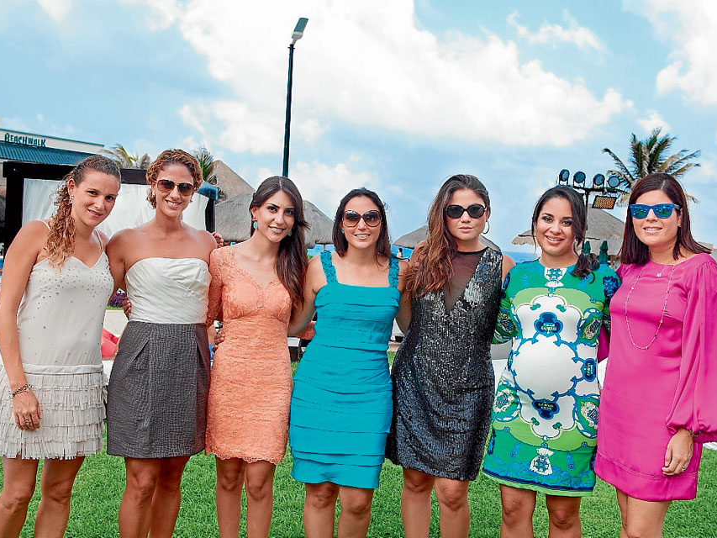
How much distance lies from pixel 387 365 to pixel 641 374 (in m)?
1.28

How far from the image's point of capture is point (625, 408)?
2.98 meters

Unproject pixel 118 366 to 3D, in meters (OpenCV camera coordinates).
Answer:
(-1.26, 0.51, 3.41)

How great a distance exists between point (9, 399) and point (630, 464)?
3.01 meters

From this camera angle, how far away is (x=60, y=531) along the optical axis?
11.2ft

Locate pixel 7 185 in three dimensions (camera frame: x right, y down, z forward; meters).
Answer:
(-4.46, -1.06, 8.27)

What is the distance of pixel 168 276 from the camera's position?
11.3 feet

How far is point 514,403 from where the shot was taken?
3.31 meters

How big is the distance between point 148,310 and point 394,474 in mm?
3154

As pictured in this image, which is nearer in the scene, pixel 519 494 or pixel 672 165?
pixel 519 494

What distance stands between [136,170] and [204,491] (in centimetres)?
479

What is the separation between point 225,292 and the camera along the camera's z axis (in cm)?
362

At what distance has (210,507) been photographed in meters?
4.81

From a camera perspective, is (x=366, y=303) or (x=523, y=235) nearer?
(x=366, y=303)

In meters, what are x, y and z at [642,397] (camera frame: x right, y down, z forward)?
(1.31, 0.59, 2.93)

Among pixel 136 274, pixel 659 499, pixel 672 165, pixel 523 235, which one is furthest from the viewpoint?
pixel 672 165

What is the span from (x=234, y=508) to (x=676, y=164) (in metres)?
37.5

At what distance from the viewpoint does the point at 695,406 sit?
107 inches

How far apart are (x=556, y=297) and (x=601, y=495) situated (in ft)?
10.1

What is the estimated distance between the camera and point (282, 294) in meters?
3.62

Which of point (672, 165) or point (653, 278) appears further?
point (672, 165)

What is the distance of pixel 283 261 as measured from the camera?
3733mm

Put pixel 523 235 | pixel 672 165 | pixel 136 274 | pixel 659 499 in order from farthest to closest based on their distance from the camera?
1. pixel 672 165
2. pixel 523 235
3. pixel 136 274
4. pixel 659 499
